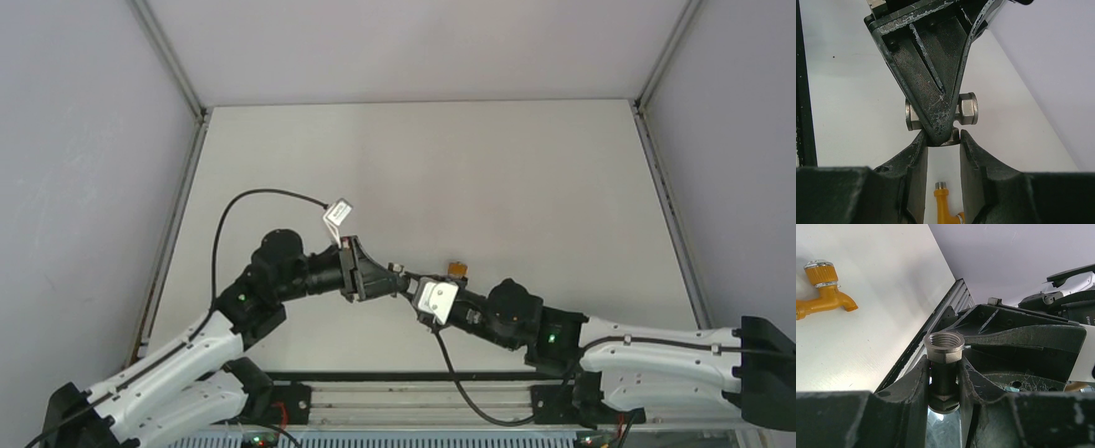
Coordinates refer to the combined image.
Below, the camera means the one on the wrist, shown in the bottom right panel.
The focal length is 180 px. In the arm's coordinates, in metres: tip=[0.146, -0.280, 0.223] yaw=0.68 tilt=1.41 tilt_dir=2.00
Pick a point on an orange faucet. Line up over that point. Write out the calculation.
Orange faucet: at (824, 290)
Where the gripper would land: (821, 382)
Offset right in the image ≈ -0.039 m
Offset up in the image ≈ 0.129 m
Image right, in the arm's axes = (cos(yaw), sin(yaw)) = (cos(0.68), sin(0.68)) = (0.778, 0.629)
Image up, in the arm's axes = (-sin(yaw), cos(yaw)) = (-0.629, 0.778)
Move = offset right × image right + offset up × image up = -0.039 × (0.778, 0.629) + 0.129 × (-0.629, 0.778) = (-0.111, 0.076) m
New position = tip + move = (0.146, -0.280) + (-0.111, 0.076) = (0.035, -0.204) m
Distance to move = √((-0.111)² + 0.076²) = 0.135 m
Lined up before the move (within 0.02 m)? 0.135 ≥ 0.02, so no
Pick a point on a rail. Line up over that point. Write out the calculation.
Rail: at (932, 326)
Where the gripper would land: (821, 382)
Offset right in the image ≈ 0.239 m
Offset up in the image ≈ 0.184 m
Image right, in the arm's axes = (cos(yaw), sin(yaw)) = (cos(0.68), sin(0.68)) = (0.778, 0.629)
Image up, in the arm's axes = (-sin(yaw), cos(yaw)) = (-0.629, 0.778)
Move = offset right × image right + offset up × image up = 0.239 × (0.778, 0.629) + 0.184 × (-0.629, 0.778) = (0.070, 0.293) m
New position = tip + move = (0.146, -0.280) + (0.070, 0.293) = (0.216, 0.013) m
Distance to move = √(0.070² + 0.293²) = 0.301 m
Lined up before the move (within 0.02 m)? 0.301 ≥ 0.02, so no
